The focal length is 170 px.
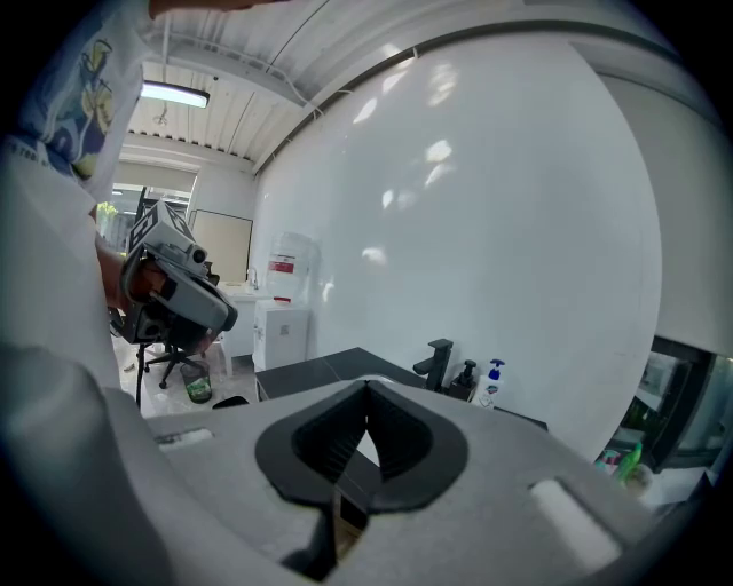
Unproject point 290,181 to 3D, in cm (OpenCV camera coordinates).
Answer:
(-80.6, -120.6, 154.6)

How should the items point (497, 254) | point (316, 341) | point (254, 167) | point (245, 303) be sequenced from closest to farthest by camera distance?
point (497, 254), point (316, 341), point (245, 303), point (254, 167)

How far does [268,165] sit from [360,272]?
3098 mm

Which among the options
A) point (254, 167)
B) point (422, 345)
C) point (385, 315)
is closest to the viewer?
point (422, 345)

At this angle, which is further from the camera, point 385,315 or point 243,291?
point 243,291

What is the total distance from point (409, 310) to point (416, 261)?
0.195 meters

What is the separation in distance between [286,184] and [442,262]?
1875mm

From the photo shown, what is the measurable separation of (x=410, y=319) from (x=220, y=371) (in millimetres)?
1848

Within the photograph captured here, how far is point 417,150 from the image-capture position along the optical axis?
0.637 meters

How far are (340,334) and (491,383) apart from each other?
729 millimetres

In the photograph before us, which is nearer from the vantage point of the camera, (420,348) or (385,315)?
(420,348)

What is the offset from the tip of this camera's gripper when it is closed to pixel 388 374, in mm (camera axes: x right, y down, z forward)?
(91, 247, 505)

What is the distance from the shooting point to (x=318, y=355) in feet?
3.489

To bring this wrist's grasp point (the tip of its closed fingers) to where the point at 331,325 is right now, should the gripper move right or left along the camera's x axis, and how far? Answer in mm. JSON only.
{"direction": "left", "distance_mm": 196}

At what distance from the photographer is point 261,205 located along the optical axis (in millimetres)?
2237

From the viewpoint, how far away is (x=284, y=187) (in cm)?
164.2

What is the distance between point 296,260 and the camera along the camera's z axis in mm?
1017

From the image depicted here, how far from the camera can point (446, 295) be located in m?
0.574

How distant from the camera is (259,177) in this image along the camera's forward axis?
8.663 ft

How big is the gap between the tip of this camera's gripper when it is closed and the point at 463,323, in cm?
54.2

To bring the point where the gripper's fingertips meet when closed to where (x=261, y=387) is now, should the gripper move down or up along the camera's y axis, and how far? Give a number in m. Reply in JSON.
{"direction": "down", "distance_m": 0.212}

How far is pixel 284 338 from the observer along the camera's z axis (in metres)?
1.014

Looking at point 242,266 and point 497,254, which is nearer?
point 497,254

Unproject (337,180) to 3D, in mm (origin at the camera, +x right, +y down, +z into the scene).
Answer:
(-193, -760, 1008)

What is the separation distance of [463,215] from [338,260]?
664mm

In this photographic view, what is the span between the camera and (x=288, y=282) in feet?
3.337

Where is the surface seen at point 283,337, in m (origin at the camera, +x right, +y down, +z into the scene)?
(-0.521, 0.264, 1.006)
